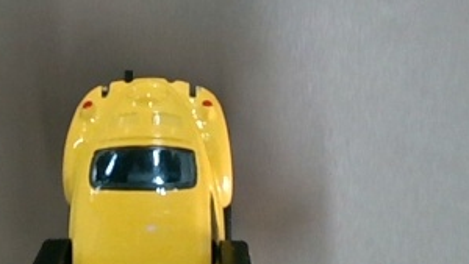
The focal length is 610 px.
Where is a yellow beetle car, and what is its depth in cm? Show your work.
Pixel: (147, 163)
Opposite edges: (72, 242), (216, 242)
Span in the image = 216 - 72 = 144 px
Actual span ≈ 3.5 cm
Distance from the camera = focal length * actual span / span in the image = 610 * 3.5 / 144 = 14.8 cm
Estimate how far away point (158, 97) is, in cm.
16.0
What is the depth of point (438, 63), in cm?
17.6
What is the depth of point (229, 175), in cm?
16.0
